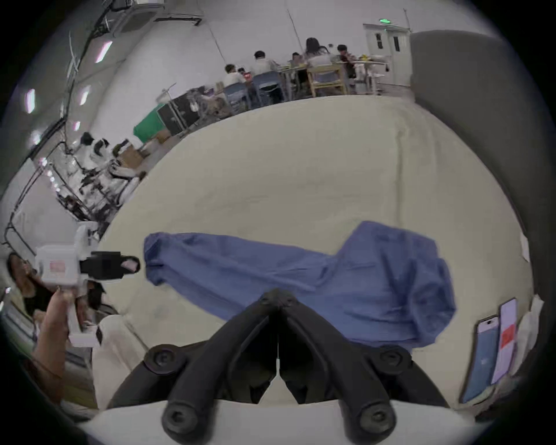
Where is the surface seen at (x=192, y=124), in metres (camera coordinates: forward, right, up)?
(4.362, -2.817, 3.271)

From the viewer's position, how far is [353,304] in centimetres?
19.6

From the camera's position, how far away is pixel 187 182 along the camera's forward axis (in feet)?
1.954

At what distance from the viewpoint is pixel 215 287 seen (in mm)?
263

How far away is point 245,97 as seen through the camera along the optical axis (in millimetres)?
2766

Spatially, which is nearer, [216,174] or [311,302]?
[311,302]

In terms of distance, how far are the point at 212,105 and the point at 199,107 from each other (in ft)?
1.021

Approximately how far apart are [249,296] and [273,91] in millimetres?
3523

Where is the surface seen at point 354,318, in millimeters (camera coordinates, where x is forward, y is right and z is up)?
(188, 107, -132)

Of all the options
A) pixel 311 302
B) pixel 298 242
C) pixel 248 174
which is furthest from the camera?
pixel 248 174

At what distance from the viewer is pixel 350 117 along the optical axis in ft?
1.897

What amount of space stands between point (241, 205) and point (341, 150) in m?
0.328

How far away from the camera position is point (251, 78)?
248.7cm

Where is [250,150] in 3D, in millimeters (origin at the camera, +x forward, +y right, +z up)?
(594, -107, 281)

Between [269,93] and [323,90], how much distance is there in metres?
1.088

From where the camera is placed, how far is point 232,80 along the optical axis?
2.343 meters

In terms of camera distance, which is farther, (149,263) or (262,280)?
(149,263)

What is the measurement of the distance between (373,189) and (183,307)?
0.471 m

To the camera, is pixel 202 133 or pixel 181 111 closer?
pixel 202 133

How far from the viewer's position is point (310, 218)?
31.9cm

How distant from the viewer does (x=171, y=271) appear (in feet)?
1.032

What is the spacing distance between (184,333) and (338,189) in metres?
0.433

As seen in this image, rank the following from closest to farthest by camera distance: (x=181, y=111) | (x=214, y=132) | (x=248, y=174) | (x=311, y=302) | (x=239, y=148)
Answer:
(x=311, y=302) → (x=248, y=174) → (x=239, y=148) → (x=214, y=132) → (x=181, y=111)
